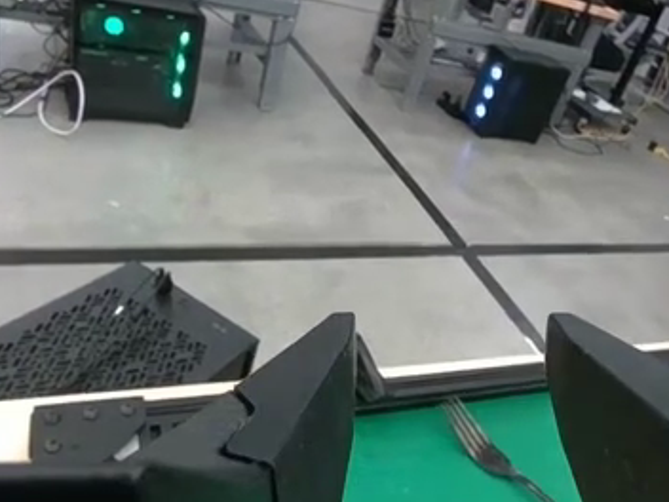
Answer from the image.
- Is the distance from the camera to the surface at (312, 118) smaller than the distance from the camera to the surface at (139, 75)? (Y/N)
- N.
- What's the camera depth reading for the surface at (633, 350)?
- 0.3 feet.
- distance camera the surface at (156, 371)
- 2.6 feet.
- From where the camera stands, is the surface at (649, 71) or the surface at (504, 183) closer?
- The surface at (504, 183).
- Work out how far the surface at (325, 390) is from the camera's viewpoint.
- 0.3 feet.
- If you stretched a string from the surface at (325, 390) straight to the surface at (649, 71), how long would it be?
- 18.0 feet.
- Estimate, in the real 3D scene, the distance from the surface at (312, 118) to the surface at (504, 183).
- 3.3 feet.
